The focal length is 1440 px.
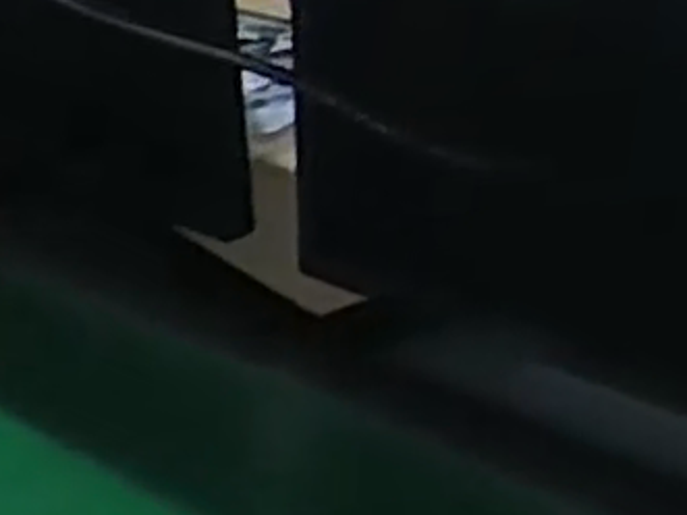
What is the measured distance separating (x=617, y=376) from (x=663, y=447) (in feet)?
0.17

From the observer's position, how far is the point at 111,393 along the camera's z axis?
48.39 inches

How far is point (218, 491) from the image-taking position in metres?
1.14

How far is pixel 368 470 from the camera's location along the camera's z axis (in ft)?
3.41

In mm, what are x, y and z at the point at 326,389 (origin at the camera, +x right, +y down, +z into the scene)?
(-12, 95, 1036)

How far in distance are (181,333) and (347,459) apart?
0.20 metres

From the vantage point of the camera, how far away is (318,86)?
943 mm

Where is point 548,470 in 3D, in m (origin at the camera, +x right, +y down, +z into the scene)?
(0.136, 0.141, 0.955)

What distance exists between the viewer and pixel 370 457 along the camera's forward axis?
3.399 ft

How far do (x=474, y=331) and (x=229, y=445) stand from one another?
26.4 centimetres

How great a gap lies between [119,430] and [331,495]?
240 millimetres

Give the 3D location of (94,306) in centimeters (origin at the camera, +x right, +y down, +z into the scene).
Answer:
(-21.7, 4.2, 124.2)

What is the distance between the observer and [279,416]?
3.522ft

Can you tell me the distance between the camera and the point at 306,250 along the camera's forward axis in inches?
39.95

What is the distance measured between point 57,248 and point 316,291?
13.25 inches

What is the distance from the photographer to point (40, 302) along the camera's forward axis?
4.207 ft

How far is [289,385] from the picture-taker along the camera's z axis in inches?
41.72

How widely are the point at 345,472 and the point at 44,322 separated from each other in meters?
0.37
